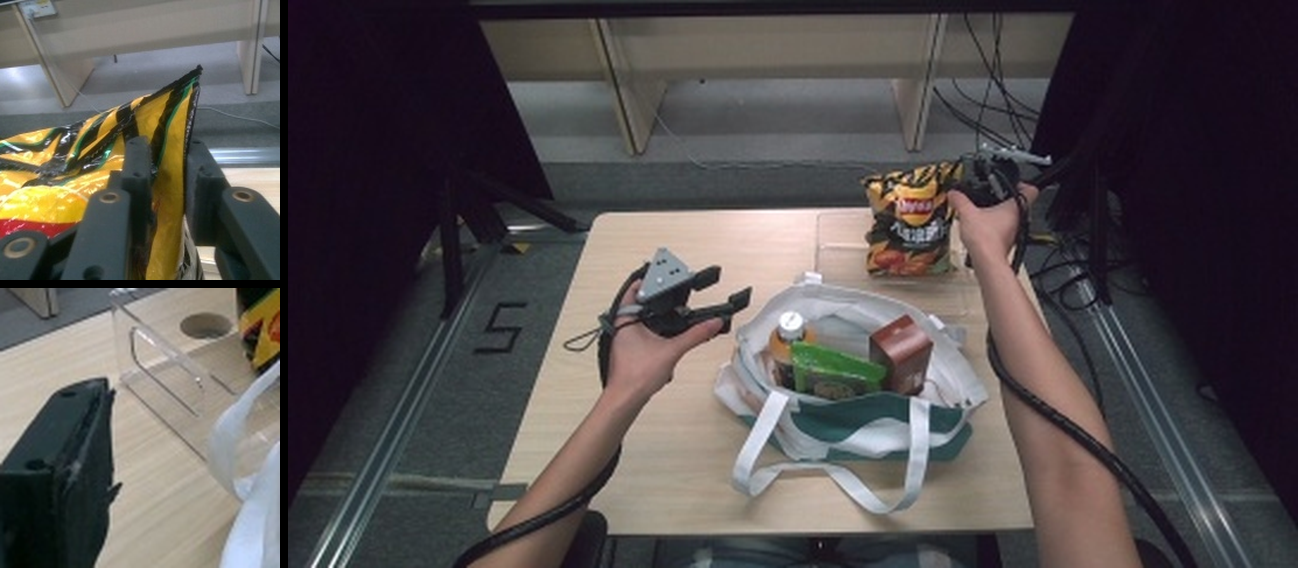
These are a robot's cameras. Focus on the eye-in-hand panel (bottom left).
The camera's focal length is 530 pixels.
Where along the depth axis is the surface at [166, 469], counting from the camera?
35.8 cm
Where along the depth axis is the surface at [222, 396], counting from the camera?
30.1 cm
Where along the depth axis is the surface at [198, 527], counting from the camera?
32.0 cm
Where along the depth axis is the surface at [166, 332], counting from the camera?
47.2 cm
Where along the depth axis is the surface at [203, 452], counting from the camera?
36.0 cm
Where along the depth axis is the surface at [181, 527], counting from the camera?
32.1 cm
